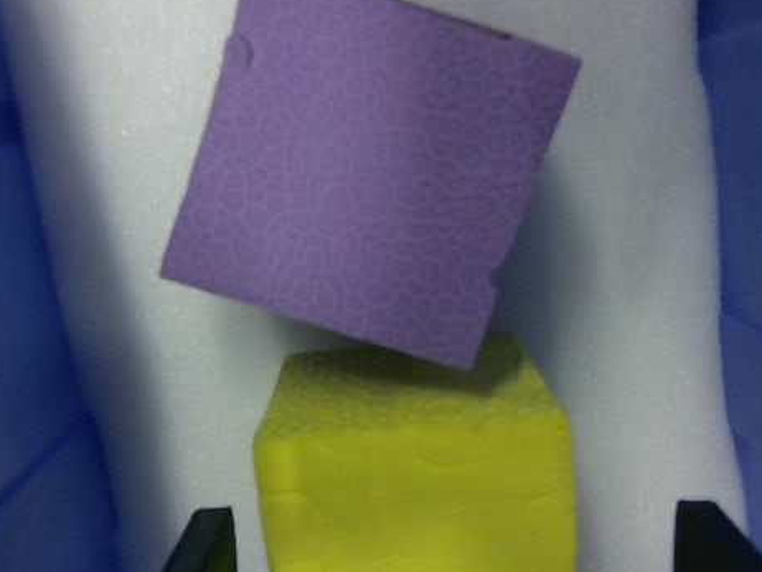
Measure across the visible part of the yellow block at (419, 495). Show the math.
Physical size: about 6.2 cm
Edge pixels: (259, 501), (574, 491)
Apparent size = sqrt((574 - 259)^2 + (501 - 491)^2) = 315 px
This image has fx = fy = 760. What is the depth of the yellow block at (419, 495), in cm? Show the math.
Distance from the camera = focal length * physical size / apparent size = 760 * 6.2 / 315 = 15.0 cm
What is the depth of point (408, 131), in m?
0.140
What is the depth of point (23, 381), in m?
0.183
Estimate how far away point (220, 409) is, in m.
0.209
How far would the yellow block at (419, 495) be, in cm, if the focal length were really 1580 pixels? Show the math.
Distance from the camera = focal length * physical size / apparent size = 1580 * 6.2 / 315 = 31.1 cm
